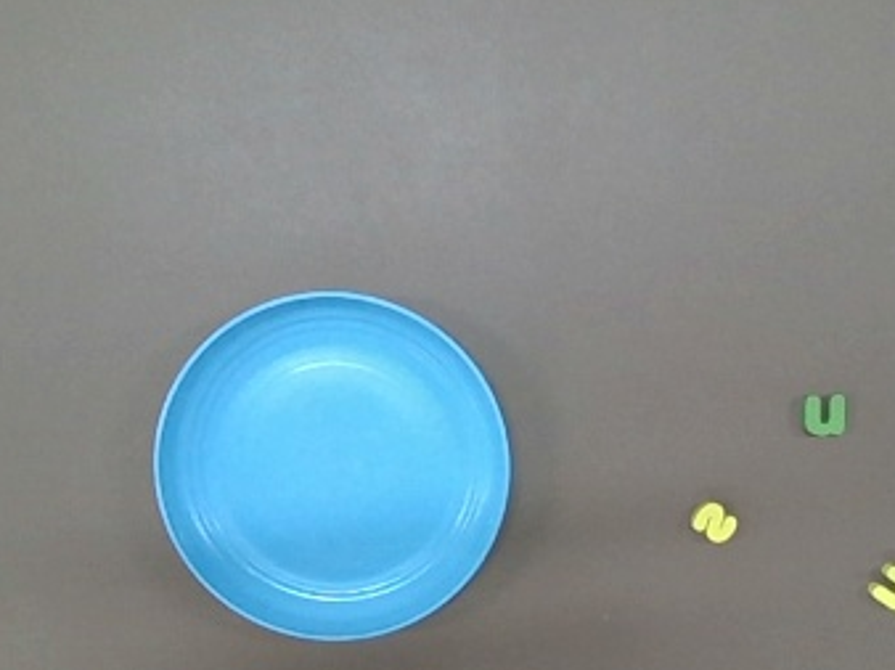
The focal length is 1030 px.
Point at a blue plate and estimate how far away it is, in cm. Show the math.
Location: (332, 462)
Edges: (207, 340), (456, 590)
Size in pixels = sqrt((456 - 207)**2 + (590 - 340)**2) = 353 px
True size ~ 19.7 cm
Depth = focal length * true size / size in pixels = 1030 * 19.7 / 353 = 57.5 cm
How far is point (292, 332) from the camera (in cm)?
57.5
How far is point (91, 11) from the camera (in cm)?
55.2
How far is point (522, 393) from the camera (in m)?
0.59
